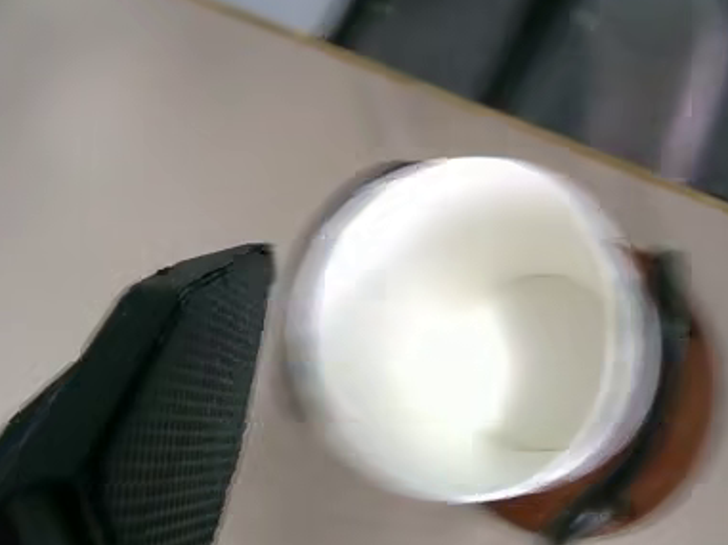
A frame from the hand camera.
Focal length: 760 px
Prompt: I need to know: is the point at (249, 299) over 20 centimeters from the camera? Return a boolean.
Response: False

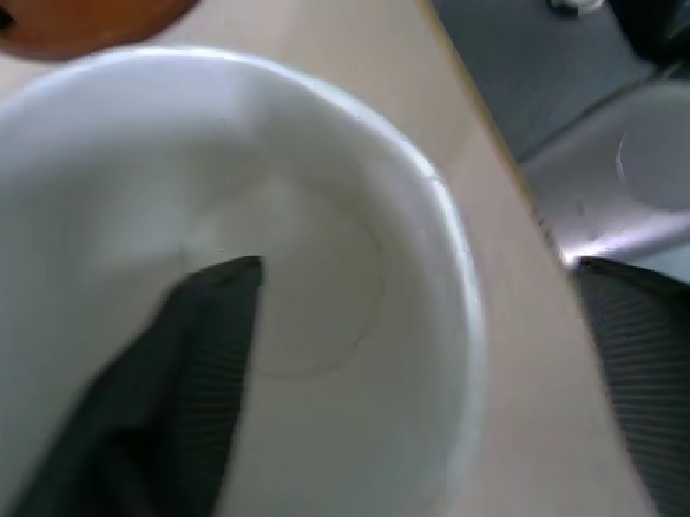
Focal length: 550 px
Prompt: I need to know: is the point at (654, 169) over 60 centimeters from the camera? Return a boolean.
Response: False

